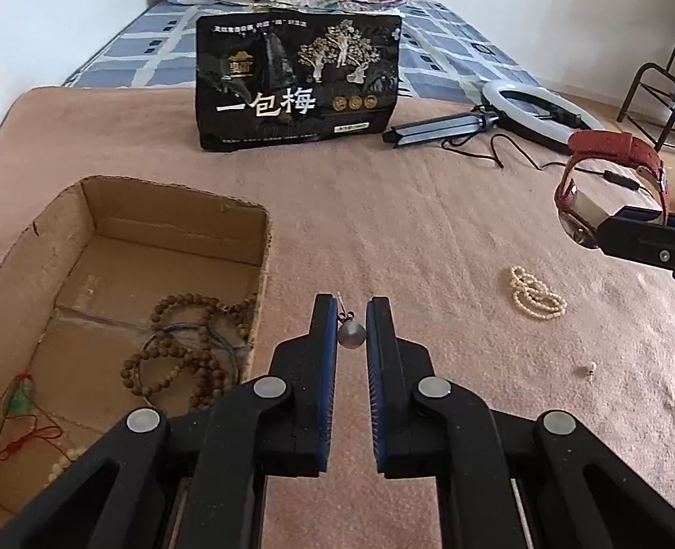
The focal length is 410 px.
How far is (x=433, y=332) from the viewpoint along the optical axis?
30.4 centimetres

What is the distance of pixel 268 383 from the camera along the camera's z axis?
7.9 cm

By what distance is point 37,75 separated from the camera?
44.5 cm

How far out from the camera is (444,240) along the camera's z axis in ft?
1.225

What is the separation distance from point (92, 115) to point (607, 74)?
2290 millimetres

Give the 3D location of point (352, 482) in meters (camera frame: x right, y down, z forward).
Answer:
(0.008, 0.127, 0.224)

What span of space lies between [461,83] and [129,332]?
0.700m

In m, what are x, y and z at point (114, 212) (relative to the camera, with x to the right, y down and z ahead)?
(-0.180, -0.044, 0.292)

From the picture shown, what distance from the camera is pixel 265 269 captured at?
0.240 m

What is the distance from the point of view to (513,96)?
0.678 metres

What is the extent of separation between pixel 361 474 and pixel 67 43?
2.477 feet

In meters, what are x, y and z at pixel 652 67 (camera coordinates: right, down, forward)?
(1.509, -0.905, 1.312)

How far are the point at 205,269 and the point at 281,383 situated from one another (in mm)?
245

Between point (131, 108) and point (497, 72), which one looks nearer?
point (131, 108)

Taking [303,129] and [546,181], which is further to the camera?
[546,181]

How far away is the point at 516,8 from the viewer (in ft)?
4.498

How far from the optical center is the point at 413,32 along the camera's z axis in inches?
35.25

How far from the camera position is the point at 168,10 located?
2.702 ft

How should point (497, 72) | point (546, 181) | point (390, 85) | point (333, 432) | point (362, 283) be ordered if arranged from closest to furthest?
point (333, 432) → point (362, 283) → point (390, 85) → point (546, 181) → point (497, 72)

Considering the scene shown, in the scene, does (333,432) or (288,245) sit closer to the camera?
(333,432)

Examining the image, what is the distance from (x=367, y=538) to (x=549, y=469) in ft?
0.624

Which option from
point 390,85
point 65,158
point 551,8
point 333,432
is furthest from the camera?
point 551,8

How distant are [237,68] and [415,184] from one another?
0.740 ft
